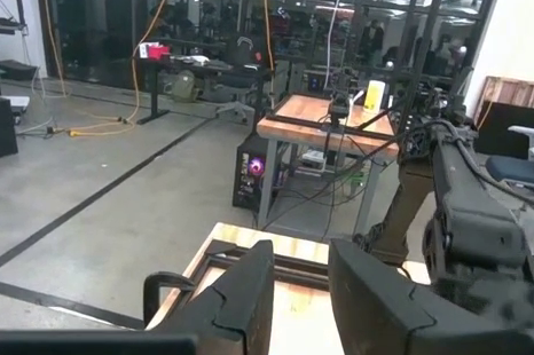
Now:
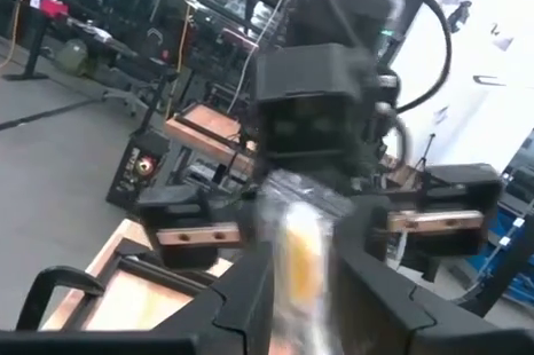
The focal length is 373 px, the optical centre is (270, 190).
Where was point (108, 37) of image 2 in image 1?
[204, 60]
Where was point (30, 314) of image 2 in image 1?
[148, 310]
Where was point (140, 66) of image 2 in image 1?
[239, 76]
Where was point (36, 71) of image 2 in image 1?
[159, 109]
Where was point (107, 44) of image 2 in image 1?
[205, 66]
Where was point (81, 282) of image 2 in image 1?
[177, 282]
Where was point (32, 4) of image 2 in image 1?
[142, 55]
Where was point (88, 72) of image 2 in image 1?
[200, 95]
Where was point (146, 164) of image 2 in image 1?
[257, 165]
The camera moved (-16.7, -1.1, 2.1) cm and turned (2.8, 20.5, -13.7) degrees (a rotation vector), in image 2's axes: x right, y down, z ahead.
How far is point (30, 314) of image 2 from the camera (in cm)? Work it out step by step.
Same point in image 1: (148, 310)
Lens distortion: small
Without the rotation = (148, 310) rotated by (-2.8, -20.5, 13.7) degrees = (-68, 302)
Parallax in x = -68 - 30 = -98 px
Pixels from centre = -68 - 270 = -338 px
Depth = (focal length * move right - pixels from centre * move ahead) / parallax = (373 * (-16.7) - (-338) * 2.1) / (-98) = (-6229.1 - (-709.8)) / (-98) = -5519.3 / (-98) = 56.3 cm
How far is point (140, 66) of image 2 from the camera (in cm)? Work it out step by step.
Same point in image 1: (239, 76)
Lens distortion: small
Without the rotation = (239, 76) rotated by (-2.8, -20.5, 13.7) degrees = (126, 66)
Parallax in x = 126 - 140 = -14 px
Pixels from centre = 126 - 270 = -144 px
Depth = (focal length * move right - pixels from centre * move ahead) / parallax = (373 * (-16.7) - (-144) * 2.1) / (-14) = (-6229.1 - (-302.4)) / (-14) = -5926.7 / (-14) = 423.3 cm
